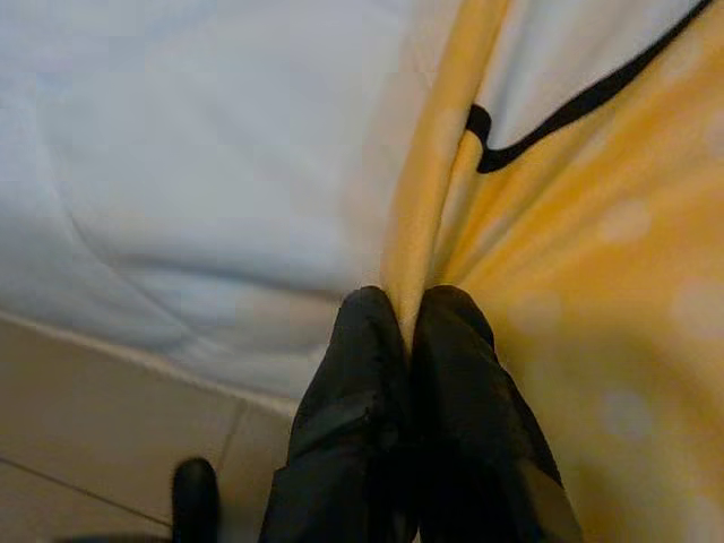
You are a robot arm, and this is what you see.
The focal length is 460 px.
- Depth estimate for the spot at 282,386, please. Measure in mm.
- 134 mm from the camera.
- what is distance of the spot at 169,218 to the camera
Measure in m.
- Somewhere near 0.118 m.
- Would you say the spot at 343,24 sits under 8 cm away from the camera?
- no
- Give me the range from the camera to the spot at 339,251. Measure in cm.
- Close to 10.9 cm.
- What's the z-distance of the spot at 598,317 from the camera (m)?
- 0.095 m.
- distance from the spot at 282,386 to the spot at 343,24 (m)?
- Close to 0.101 m.
